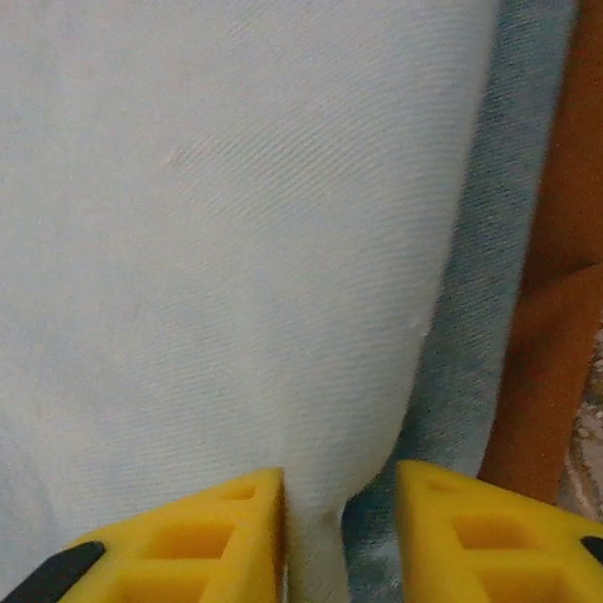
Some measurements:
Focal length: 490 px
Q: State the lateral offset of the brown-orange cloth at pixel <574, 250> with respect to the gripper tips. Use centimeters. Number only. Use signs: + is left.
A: -6.3
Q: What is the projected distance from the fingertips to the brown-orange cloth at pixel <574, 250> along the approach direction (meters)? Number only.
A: 0.054
